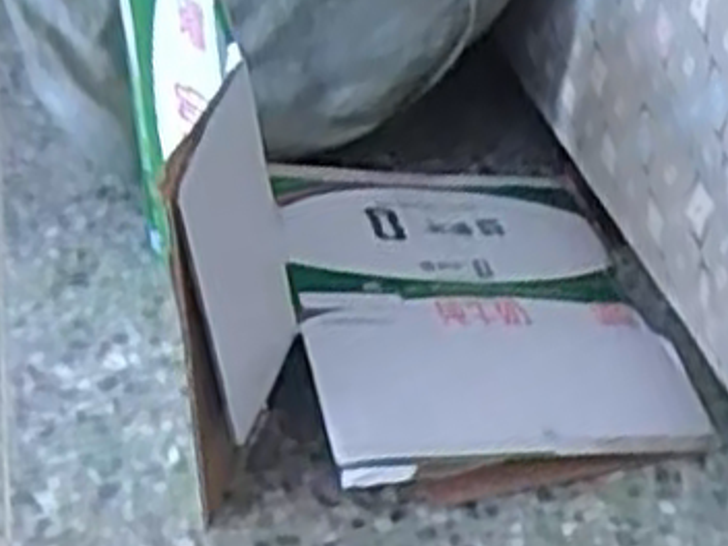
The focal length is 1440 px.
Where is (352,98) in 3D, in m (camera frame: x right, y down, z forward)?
(-0.011, -0.166, 1.369)

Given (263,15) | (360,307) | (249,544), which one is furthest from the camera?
(263,15)

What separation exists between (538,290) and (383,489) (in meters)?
0.267

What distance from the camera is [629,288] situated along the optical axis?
1330 millimetres

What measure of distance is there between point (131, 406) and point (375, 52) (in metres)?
0.402

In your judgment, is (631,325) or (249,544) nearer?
(249,544)

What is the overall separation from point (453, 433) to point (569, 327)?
18.7 centimetres

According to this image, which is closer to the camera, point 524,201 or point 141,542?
point 141,542

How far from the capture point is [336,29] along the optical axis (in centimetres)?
133.7

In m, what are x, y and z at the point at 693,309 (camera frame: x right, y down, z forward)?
(0.271, 0.030, 1.176)

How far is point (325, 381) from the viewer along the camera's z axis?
113.1 centimetres

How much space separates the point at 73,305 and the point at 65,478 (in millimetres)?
200

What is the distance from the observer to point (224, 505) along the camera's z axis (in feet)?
3.722

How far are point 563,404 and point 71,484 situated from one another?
39.4 centimetres

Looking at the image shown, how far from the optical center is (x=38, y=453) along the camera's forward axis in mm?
1165

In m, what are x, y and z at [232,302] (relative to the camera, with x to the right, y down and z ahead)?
(-0.092, 0.021, 1.011)

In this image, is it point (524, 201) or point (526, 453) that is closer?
point (526, 453)

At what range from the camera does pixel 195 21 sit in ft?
3.585

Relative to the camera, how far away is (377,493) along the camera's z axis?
44.03 inches

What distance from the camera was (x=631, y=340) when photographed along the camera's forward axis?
123.3cm

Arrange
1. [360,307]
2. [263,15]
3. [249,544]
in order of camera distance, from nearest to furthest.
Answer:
[249,544] < [360,307] < [263,15]

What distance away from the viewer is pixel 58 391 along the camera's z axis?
122.1 centimetres

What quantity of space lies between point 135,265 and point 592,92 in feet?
1.485
